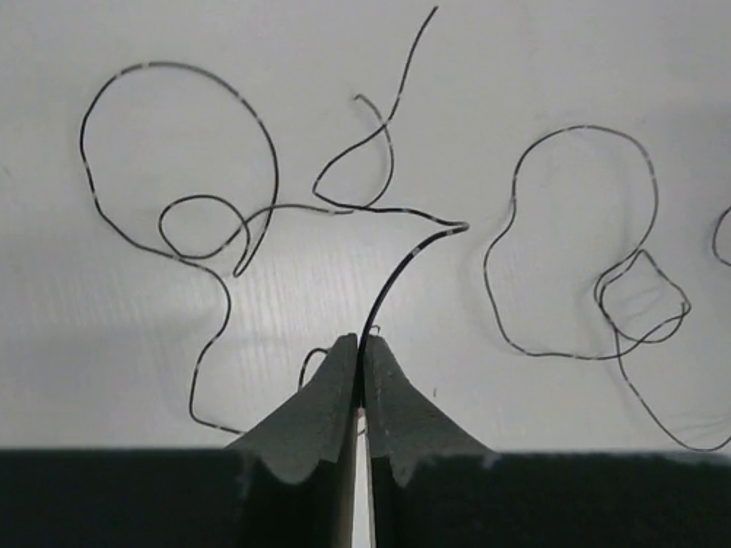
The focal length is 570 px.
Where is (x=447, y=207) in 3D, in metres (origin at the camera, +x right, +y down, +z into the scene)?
(0.046, -0.038, 0.335)

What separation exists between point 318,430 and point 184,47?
26.1cm

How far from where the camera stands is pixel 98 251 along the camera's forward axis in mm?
267

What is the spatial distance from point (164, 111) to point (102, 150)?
3.5 cm

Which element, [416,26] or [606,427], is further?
[606,427]

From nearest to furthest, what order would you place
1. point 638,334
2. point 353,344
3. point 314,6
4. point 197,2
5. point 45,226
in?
point 353,344, point 45,226, point 197,2, point 314,6, point 638,334

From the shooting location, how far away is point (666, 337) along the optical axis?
0.390m

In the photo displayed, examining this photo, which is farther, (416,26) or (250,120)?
(416,26)

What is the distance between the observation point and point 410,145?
13.00 inches

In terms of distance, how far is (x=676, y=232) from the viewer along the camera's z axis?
0.401 meters

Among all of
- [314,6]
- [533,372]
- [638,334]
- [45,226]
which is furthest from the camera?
[638,334]

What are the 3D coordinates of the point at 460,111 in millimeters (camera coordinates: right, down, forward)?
(55, -97, 344)

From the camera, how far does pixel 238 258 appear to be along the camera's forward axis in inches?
11.44

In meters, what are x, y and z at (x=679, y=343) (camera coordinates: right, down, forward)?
(0.217, 0.048, 0.396)

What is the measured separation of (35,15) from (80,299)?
5.32 inches

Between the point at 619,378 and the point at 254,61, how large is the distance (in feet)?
0.977

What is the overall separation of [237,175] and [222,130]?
24mm

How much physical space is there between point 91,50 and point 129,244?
95 millimetres

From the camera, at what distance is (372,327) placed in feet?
1.027

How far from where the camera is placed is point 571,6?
381mm

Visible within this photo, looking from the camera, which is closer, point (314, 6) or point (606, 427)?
point (314, 6)

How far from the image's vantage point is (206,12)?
294 millimetres

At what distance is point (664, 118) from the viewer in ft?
1.328
